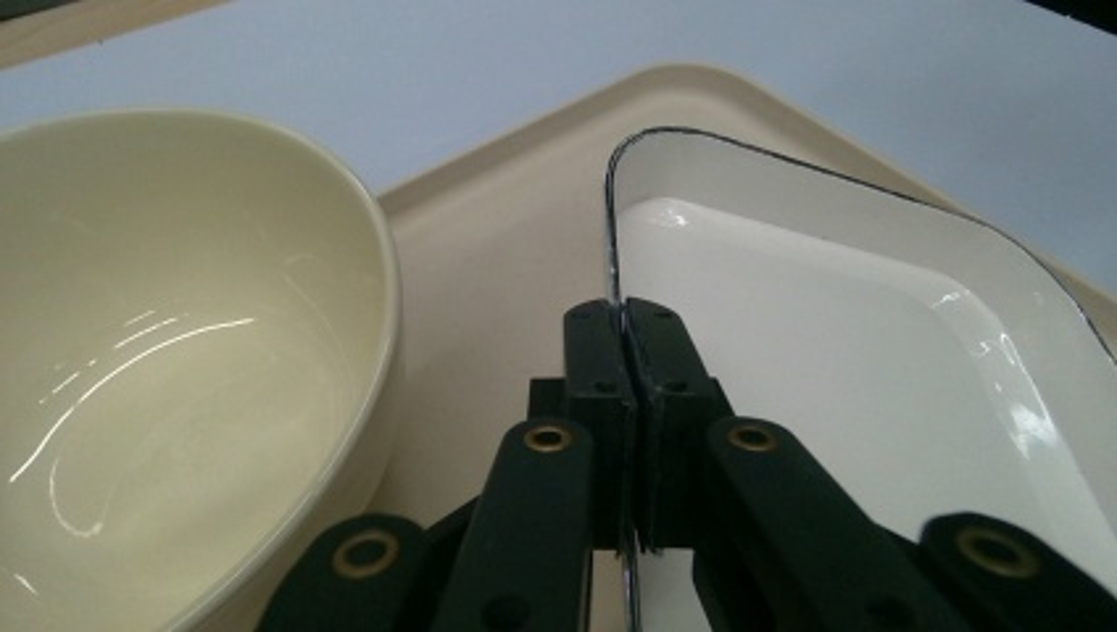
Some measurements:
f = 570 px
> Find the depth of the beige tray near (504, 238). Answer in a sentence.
I'd say 19.7 centimeters.
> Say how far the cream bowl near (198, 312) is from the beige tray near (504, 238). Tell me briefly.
About 9.6 centimeters.
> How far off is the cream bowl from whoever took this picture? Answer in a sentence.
It's roughly 16.9 centimeters from the lens.
